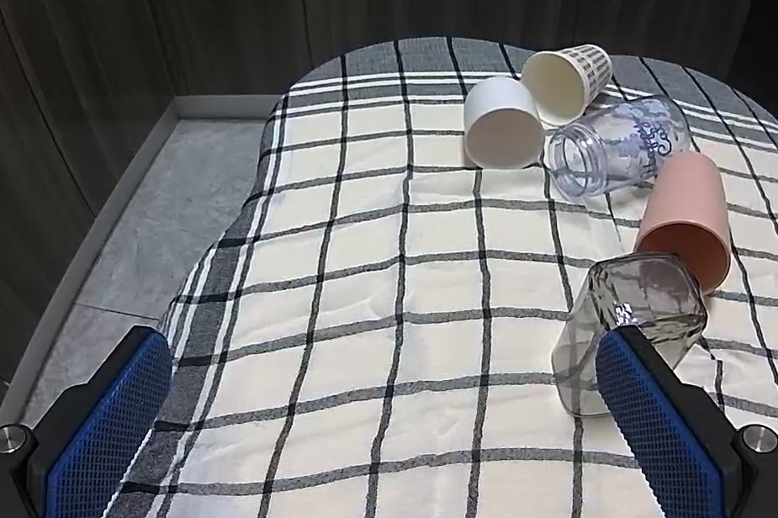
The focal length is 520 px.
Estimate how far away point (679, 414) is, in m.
0.07
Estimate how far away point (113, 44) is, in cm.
96.6
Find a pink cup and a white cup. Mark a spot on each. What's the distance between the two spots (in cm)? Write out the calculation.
Pink cup: at (695, 218), depth ≈ 29.7 cm
White cup: at (504, 134), depth ≈ 41.6 cm
Gap in the image plane ≈ 12.5 cm
Depth gap = 41.6 − 29.7 = 11.9 cm
Straight-line distance = √(gap in the image plane² + depth gap²) = √(12.5² + 11.9²) = 17.3 cm
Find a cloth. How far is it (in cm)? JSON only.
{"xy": [363, 499], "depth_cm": 24.6}
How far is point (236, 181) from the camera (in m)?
1.15
